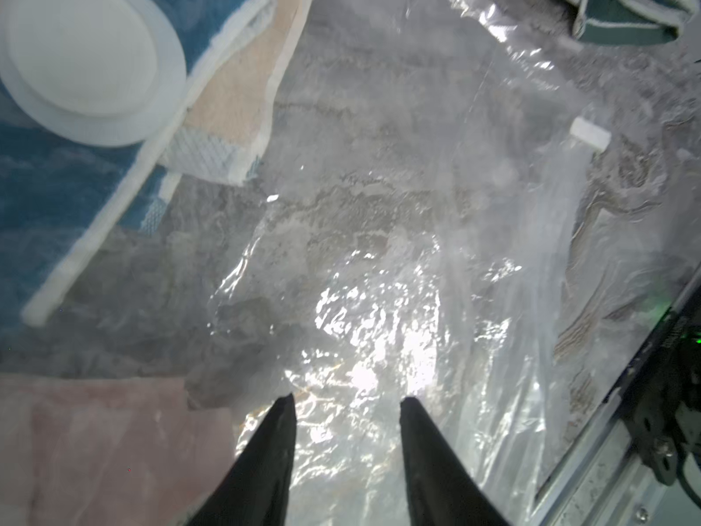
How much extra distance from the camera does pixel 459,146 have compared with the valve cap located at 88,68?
Pixel 459,146 is 0.103 meters farther back.
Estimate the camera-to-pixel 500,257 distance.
Around 0.207 meters.
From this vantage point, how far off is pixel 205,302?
Roughly 0.141 meters from the viewpoint.
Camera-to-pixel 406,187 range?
Around 0.184 meters.
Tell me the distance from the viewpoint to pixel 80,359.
It's about 0.123 meters away.
